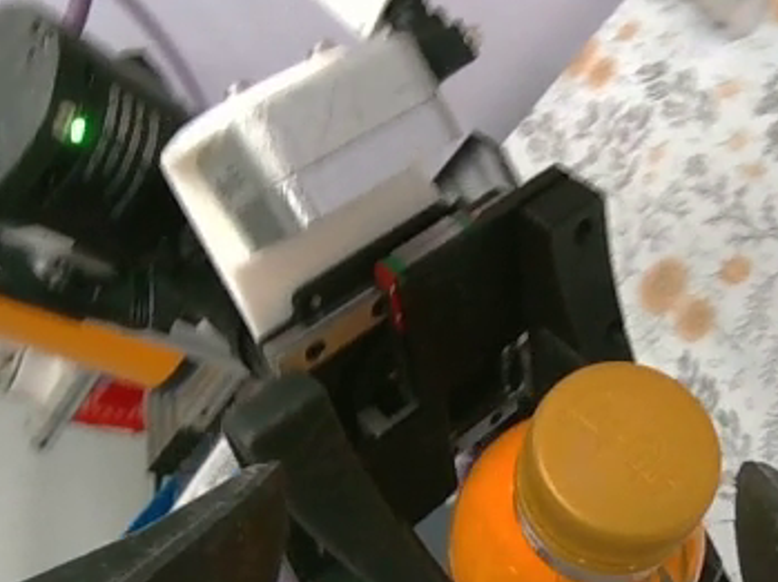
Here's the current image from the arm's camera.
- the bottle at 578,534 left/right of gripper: right
